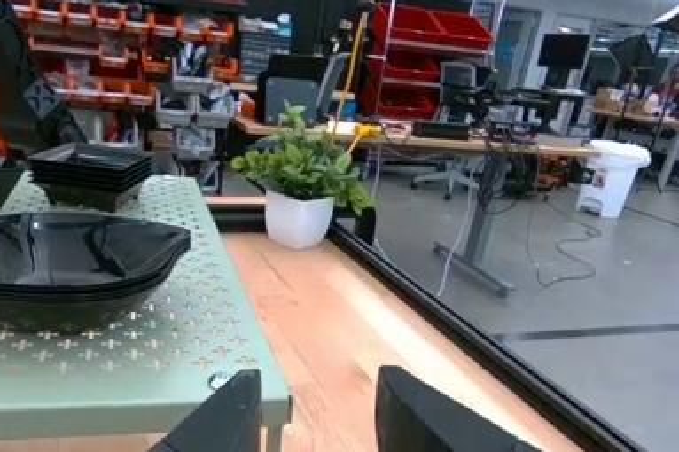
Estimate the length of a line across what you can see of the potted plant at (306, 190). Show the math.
Real size ≈ 13.6 cm
Edges: (268, 138), (329, 221)
Apparent size = √((329 − 268)² + (221 − 138)²) = 103 px
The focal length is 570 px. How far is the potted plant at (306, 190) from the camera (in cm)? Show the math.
Depth = focal length × real size ÷ apparent size = 570 × 13.6 ÷ 103 = 75.3 cm
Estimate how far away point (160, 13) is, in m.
2.195
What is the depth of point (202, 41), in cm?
226.8
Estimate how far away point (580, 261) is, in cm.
361.4
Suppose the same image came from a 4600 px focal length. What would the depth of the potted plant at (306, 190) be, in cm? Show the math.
Depth = focal length × real size ÷ apparent size = 4600 × 13.6 ÷ 103 = 607.4 cm
